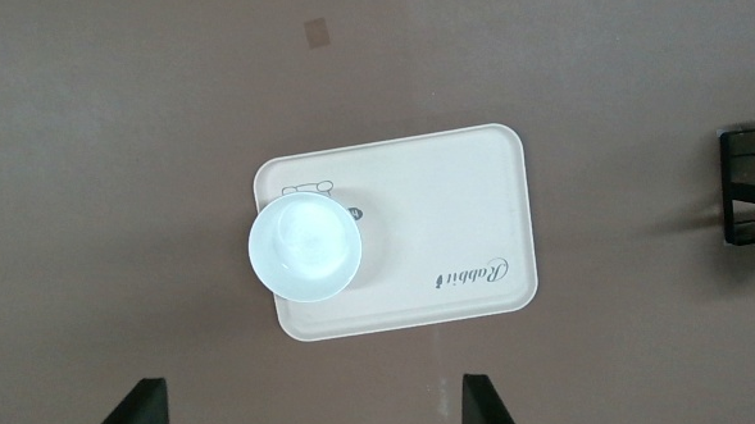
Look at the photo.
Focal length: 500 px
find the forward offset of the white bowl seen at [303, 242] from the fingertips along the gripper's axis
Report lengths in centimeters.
39.9 cm.
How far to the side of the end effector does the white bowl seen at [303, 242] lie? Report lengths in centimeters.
Left 4.2 cm.
